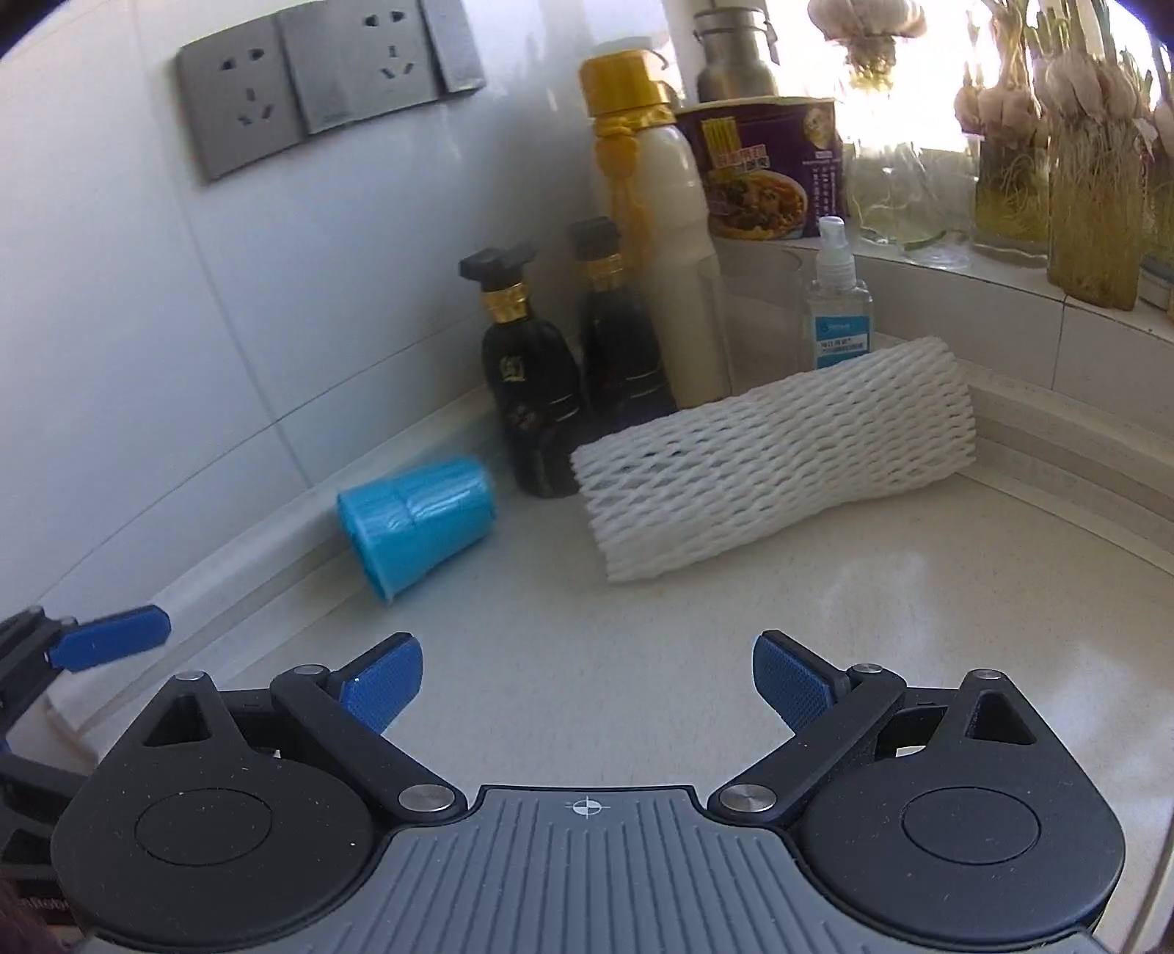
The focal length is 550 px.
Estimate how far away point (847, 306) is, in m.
0.260
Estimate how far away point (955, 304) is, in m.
0.242
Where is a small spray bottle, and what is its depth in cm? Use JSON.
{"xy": [837, 329], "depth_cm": 26.7}
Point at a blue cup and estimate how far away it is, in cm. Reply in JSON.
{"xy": [405, 525], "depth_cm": 26.7}
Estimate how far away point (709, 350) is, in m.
0.320
